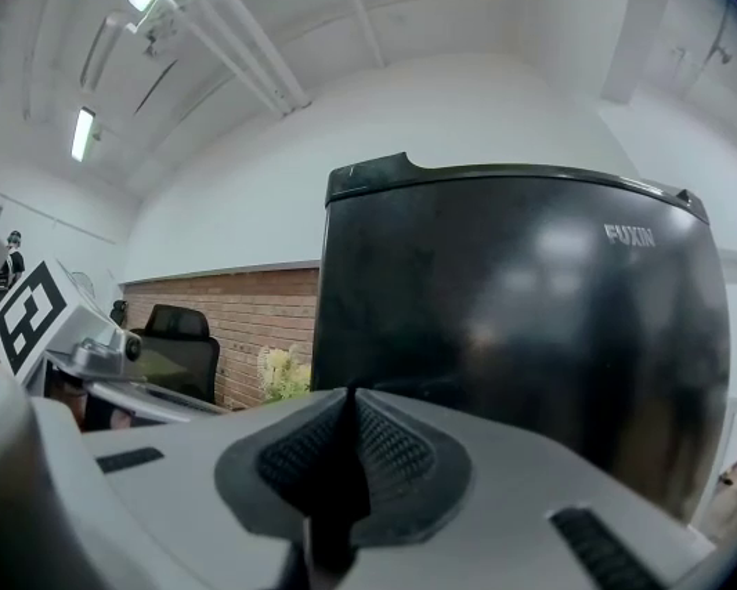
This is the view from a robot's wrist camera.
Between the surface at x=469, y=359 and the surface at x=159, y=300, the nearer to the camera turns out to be the surface at x=469, y=359.
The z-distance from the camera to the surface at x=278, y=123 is 131.8 centimeters.
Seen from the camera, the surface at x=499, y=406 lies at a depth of 10.1 centimeters.
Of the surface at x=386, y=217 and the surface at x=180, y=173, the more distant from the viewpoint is the surface at x=180, y=173.
